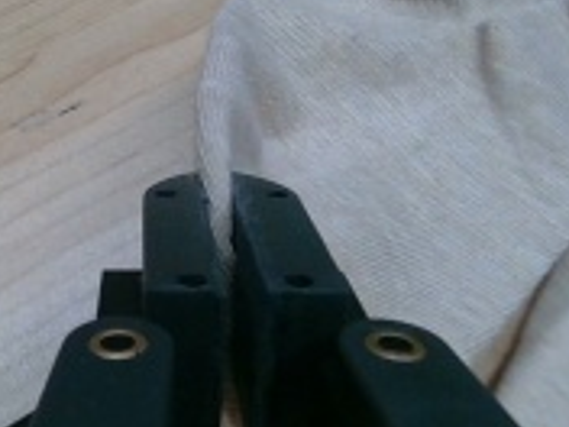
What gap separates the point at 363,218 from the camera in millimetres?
140

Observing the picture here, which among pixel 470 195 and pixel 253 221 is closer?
pixel 253 221

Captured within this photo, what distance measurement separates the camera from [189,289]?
79 millimetres

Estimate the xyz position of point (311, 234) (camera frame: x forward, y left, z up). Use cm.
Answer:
(9.2, -0.3, -0.3)

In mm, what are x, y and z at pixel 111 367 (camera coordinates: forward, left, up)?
(67, 17, -15)

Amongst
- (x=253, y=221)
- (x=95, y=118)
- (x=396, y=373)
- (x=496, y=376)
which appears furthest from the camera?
(x=95, y=118)

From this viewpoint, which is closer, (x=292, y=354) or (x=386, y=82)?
(x=292, y=354)

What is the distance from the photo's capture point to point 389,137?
0.511 ft

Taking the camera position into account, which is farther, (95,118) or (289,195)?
(95,118)

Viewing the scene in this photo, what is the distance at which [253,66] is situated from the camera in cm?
15.1

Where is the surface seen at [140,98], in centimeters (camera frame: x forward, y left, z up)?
(17.9, 3.7, 3.0)

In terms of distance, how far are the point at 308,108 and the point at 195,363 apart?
0.284 feet

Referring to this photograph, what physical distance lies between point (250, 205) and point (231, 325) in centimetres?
1.7

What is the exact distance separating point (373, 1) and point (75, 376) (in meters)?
0.133

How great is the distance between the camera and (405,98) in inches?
6.47

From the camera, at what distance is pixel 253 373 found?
85 millimetres

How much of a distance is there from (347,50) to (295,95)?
0.018 meters

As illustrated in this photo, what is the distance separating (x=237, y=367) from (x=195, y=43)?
0.403ft

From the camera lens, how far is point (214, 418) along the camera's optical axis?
81mm

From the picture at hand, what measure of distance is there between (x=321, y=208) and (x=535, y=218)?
0.046 metres

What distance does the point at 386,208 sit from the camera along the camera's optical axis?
0.469ft

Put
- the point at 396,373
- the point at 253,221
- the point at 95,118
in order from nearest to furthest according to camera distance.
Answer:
1. the point at 396,373
2. the point at 253,221
3. the point at 95,118

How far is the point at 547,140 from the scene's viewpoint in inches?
6.53
